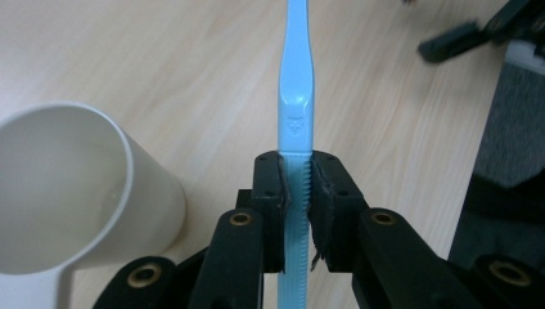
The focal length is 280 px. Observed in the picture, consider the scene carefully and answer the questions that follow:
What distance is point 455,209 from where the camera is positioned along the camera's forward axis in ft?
0.693

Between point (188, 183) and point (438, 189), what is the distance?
195 millimetres

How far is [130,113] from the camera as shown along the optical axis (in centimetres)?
23.5

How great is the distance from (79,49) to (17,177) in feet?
0.537

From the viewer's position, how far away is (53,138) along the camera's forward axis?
148mm

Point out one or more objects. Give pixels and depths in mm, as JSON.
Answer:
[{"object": "toothbrush", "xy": [296, 97], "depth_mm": 82}, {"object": "white cup", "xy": [71, 193], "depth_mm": 181}]

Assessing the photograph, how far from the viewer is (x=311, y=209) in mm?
94

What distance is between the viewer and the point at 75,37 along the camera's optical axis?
10.24 inches

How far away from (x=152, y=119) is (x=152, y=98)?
20 millimetres

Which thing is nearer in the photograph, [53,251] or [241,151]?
[53,251]

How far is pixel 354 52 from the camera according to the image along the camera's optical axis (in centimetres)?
25.5

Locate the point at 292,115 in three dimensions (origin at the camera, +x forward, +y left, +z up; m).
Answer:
(0.083, -0.006, 0.012)

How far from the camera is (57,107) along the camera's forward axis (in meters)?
0.131

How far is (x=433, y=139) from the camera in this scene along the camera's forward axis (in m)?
0.229

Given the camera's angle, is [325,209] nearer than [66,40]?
Yes

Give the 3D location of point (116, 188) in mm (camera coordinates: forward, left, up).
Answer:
(216, 121, -26)

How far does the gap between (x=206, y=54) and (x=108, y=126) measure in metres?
0.140

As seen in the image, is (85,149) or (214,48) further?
(214,48)
